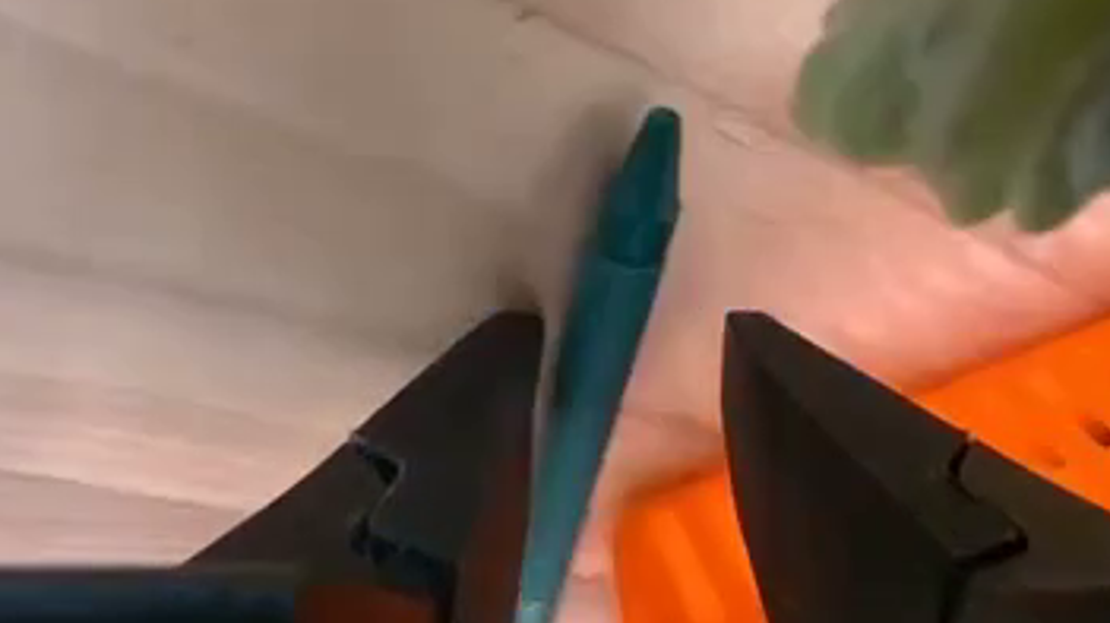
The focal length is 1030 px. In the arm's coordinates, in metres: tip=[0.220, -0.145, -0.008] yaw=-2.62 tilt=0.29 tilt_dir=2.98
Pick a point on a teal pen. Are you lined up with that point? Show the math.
Teal pen: pixel (596, 358)
Going straight down, the gripper lands at: (639, 346)
Offset right in the picture ~ -0.005 m
Offset up in the picture ~ 0.001 m
Picture right, in the arm's axes = (cos(yaw), sin(yaw)) = (cos(-2.62), sin(-2.62)) = (-0.867, -0.498)
Picture up, in the arm's axes = (-sin(yaw), cos(yaw)) = (0.498, -0.867)
Move = offset right * picture right + offset up * picture up = -0.005 * (-0.867, -0.498) + 0.001 * (0.498, -0.867) = (0.005, 0.002) m
Goal = tip + move = (0.220, -0.145) + (0.005, 0.002) = (0.225, -0.143) m
Length of the move = sqrt(0.005**2 + 0.002**2) = 0.005 m
Lined up (within 0.02 m)? 0.005 < 0.02, so yes
